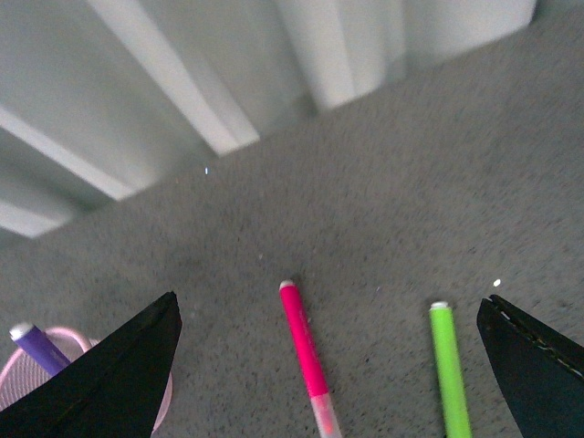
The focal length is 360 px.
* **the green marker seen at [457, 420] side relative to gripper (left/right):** Right.
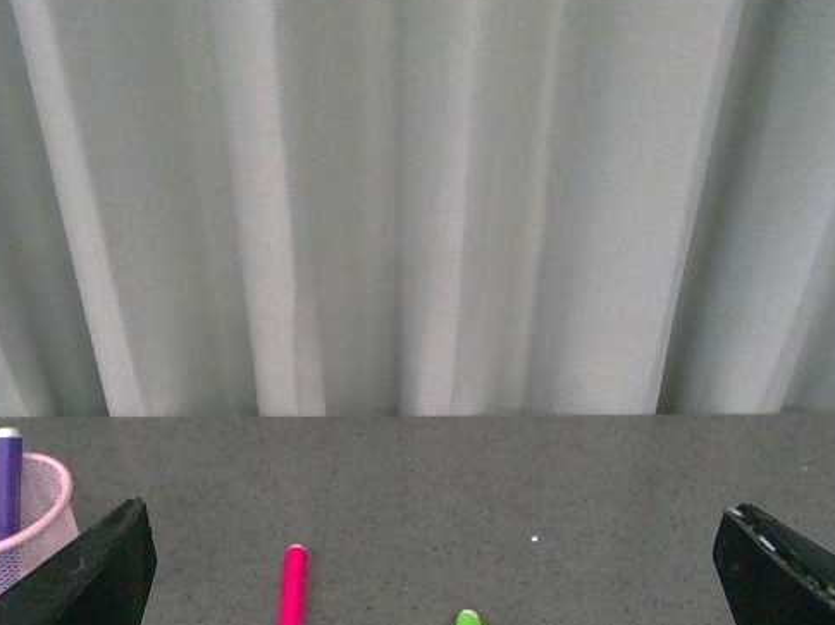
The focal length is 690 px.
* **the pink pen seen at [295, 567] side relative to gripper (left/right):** Left.
